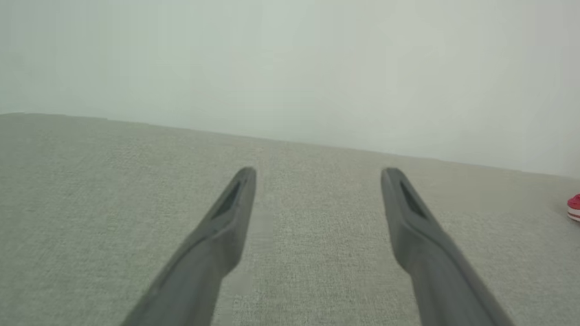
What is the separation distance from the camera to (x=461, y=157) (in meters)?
0.625

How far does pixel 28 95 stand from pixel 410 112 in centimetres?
61.8

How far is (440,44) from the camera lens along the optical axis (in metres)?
0.499

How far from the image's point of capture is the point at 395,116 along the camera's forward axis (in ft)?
1.840

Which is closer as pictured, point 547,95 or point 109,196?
point 109,196

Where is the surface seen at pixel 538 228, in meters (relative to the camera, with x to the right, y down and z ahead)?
(0.272, 0.072, 0.326)

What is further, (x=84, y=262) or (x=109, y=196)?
(x=109, y=196)

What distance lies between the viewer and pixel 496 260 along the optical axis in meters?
0.265

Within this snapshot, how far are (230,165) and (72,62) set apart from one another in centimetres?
32.2

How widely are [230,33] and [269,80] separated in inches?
3.54

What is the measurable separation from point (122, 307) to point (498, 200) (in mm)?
393

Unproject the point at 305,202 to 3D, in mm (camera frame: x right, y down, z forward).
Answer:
(14, 36, 293)

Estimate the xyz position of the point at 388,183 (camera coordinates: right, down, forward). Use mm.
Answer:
(30, 6, 96)

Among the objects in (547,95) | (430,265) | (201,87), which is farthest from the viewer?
(547,95)

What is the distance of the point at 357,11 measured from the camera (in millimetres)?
461

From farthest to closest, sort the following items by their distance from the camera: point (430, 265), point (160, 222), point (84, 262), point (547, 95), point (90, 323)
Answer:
point (547, 95)
point (160, 222)
point (84, 262)
point (90, 323)
point (430, 265)

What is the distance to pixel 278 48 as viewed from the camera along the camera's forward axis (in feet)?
1.571

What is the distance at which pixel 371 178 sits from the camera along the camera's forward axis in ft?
1.178

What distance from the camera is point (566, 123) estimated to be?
60.5 cm

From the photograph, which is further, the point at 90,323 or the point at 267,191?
the point at 267,191

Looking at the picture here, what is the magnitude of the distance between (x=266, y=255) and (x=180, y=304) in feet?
0.558

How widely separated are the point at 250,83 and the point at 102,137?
0.228 m

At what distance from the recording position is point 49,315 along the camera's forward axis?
179 mm
